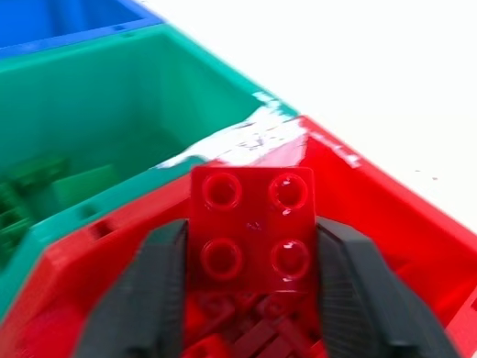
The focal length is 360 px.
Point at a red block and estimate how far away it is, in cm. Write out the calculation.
Location: (251, 237)
Opposite edges: (189, 228), (314, 231)
Size in the image = √((314 − 189)² + (231 − 228)²) = 125 px
True size ≈ 3.0 cm
Distance from the camera = focal length × true size / size in the image = 360 × 3.0 / 125 = 8.6 cm
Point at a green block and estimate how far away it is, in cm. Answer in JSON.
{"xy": [160, 104], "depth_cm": 26.8}
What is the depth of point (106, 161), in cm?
25.6
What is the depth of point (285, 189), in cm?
8.9
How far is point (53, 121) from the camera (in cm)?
22.1
